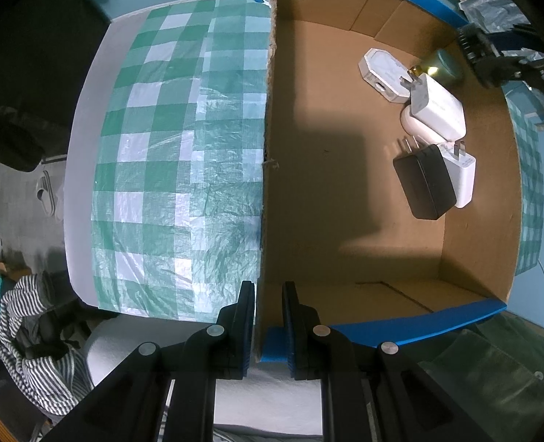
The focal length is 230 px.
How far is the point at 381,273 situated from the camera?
0.204 m

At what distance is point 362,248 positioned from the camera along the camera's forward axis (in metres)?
0.201

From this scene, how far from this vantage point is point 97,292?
0.600 feet

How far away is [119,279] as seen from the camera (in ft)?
0.606

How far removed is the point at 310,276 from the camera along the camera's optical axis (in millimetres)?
198

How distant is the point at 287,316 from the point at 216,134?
0.161 m

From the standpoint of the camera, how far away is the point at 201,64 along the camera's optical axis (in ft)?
0.590

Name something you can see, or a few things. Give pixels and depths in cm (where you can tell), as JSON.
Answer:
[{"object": "open cardboard box", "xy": [340, 210], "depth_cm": 19.7}, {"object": "black charger", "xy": [424, 182], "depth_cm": 16.5}, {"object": "striped garment", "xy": [12, 316]}, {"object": "green checked tablecloth", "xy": [179, 148], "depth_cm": 18.3}, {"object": "transparent plastic bag", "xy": [486, 378]}, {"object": "white octagonal adapter", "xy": [386, 73], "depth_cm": 17.4}]

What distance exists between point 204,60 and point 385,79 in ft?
0.607

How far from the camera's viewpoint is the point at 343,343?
0.067 metres

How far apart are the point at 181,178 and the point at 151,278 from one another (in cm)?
9.9

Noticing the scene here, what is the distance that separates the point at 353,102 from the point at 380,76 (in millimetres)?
44

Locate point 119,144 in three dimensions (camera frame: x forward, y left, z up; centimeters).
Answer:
(17.8, 15.2, 7.9)

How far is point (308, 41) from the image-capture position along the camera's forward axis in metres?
0.187

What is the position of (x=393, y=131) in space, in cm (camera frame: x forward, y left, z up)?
(19.8, -12.8, 9.5)
